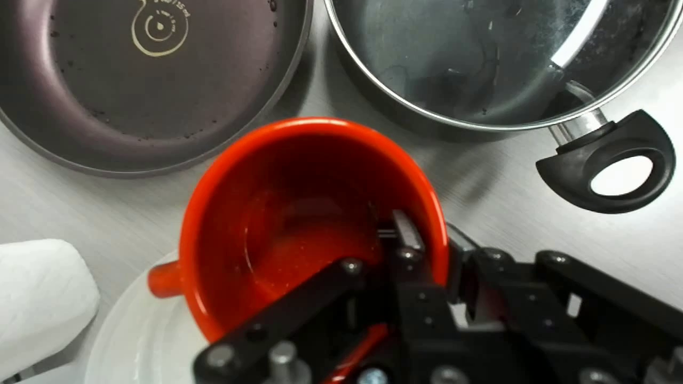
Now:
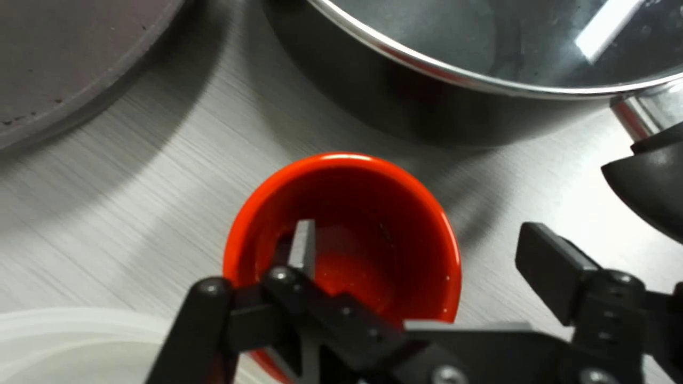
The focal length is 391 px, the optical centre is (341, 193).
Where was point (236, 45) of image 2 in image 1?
[318, 76]
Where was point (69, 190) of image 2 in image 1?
hidden
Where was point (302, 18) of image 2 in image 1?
[372, 88]
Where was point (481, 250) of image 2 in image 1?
[481, 204]
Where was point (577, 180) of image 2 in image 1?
hidden
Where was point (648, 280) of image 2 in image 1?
[594, 220]
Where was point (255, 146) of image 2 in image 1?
hidden
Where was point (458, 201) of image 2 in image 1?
[467, 173]
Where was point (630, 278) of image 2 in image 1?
on the gripper
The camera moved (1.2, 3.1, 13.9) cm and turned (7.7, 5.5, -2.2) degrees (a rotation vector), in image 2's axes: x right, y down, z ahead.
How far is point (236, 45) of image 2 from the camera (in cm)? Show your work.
Same point in image 1: (318, 76)
Lens distortion: small
Without the rotation = (318, 76) rotated by (-7.7, -5.5, 2.2) degrees = (285, 129)
Disparity in y = 129 - 45 = 84 px
Pixels from centre = 129 - 193 = -64 px
Depth = (focal length × move down - pixels from centre × move ahead) / disparity = (391 × 3.1 - (-64) × 13.9) / 84 = (1212.1 - (-889.6)) / 84 = 2101.7 / 84 = 25.0 cm
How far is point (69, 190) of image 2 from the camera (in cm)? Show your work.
Same point in image 1: hidden, so can't triangulate
Depth by eye ≈ 23.4 cm
